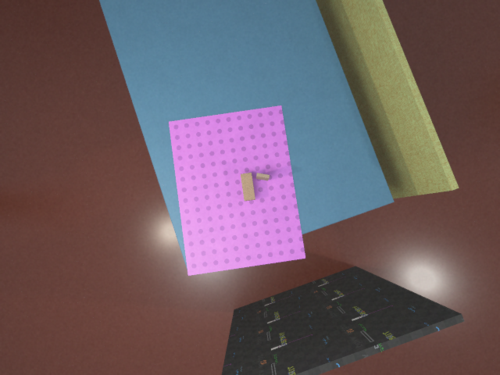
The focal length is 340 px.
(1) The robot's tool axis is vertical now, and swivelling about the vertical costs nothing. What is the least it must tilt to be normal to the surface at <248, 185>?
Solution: 0 degrees
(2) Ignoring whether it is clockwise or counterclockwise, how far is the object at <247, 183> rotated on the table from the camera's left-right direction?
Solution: 82 degrees
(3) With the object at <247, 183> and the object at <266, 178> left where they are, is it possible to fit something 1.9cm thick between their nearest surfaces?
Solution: no
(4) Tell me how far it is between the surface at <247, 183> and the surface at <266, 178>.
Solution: 5.9cm
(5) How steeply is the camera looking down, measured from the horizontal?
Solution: 85 degrees
